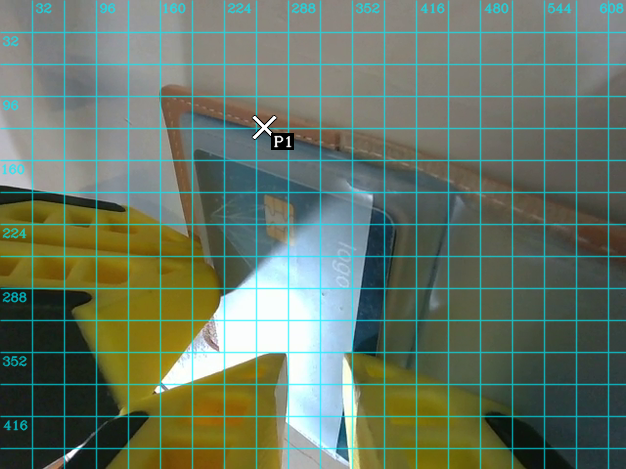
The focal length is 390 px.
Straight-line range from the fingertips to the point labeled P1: 6 cm.
